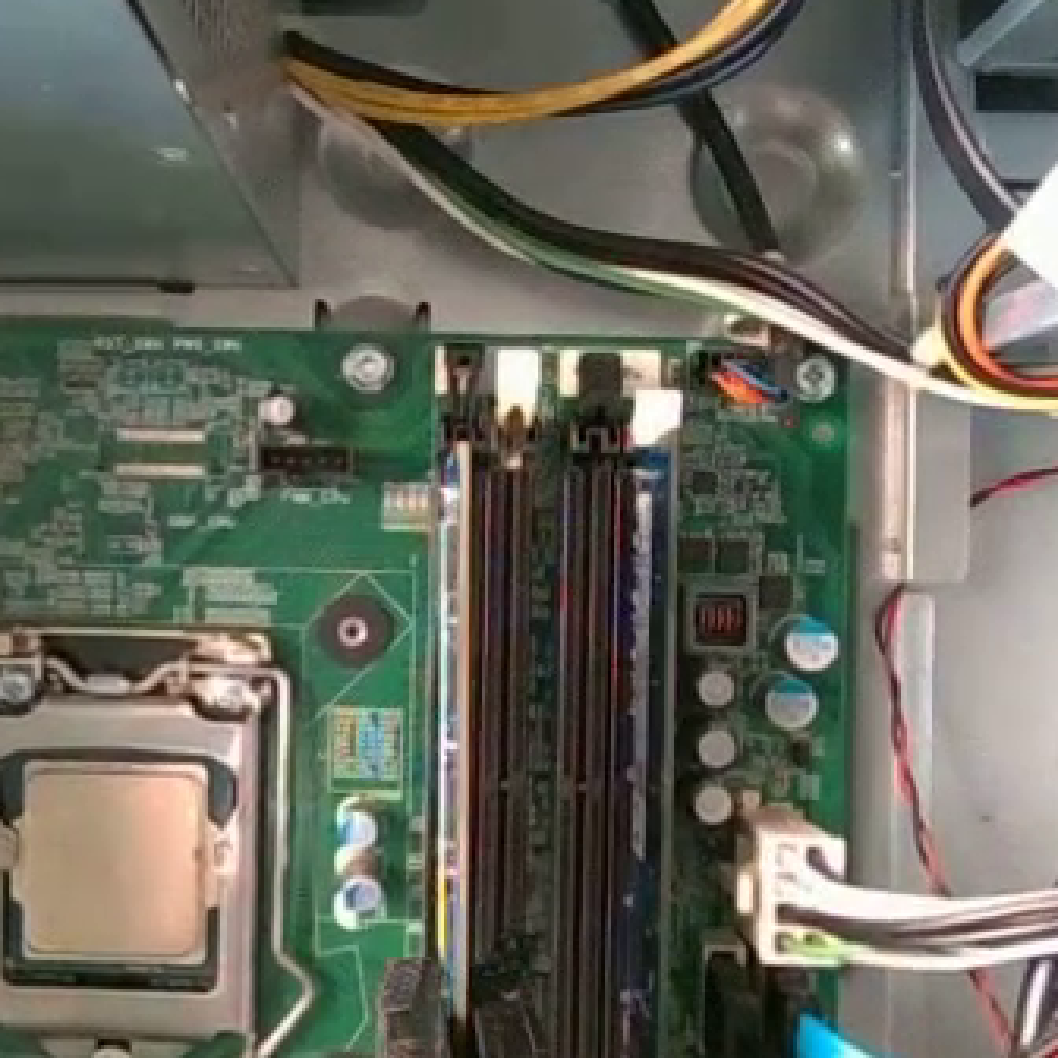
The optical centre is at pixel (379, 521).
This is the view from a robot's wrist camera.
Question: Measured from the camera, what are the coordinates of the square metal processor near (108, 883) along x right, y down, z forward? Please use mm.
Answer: [-44, 58, 201]

